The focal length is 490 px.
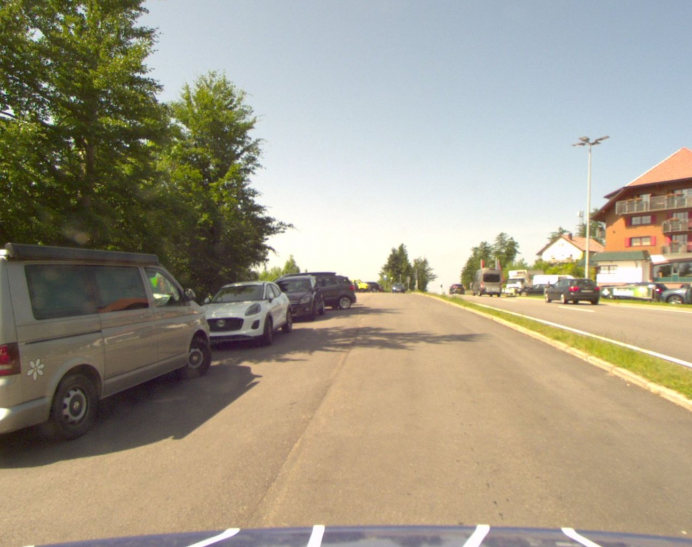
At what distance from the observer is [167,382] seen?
664cm

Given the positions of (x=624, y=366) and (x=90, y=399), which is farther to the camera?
(x=624, y=366)

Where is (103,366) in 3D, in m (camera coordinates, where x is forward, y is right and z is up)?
(5.33, -2.78, -1.06)

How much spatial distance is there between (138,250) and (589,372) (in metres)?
11.2

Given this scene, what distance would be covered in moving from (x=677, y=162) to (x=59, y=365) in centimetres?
7651

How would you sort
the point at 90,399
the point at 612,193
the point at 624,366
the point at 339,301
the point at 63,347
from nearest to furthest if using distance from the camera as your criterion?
the point at 63,347 < the point at 90,399 < the point at 624,366 < the point at 339,301 < the point at 612,193

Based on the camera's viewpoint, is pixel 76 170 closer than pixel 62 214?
No

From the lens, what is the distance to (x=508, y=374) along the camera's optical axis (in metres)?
8.03

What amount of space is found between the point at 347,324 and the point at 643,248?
65.6 metres

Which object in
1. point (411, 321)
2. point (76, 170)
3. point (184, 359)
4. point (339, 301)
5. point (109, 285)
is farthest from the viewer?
point (339, 301)

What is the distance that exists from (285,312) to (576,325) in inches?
348

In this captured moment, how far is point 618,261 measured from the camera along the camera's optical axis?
69338 mm

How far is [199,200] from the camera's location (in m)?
16.1

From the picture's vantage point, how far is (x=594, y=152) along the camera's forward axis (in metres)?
33.3

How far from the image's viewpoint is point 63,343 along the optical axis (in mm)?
4729

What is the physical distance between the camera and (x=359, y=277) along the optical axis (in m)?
66.2

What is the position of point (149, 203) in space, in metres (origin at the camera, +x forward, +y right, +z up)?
(12.20, -5.11, 1.79)

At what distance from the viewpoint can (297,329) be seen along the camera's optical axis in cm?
1553

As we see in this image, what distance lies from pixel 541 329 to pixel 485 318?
177 inches

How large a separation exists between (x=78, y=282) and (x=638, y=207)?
247 feet

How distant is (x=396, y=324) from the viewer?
15.9m

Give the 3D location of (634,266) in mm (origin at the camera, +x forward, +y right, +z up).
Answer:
(67667, 38252, 837)

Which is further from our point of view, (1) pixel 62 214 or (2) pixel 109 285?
(1) pixel 62 214
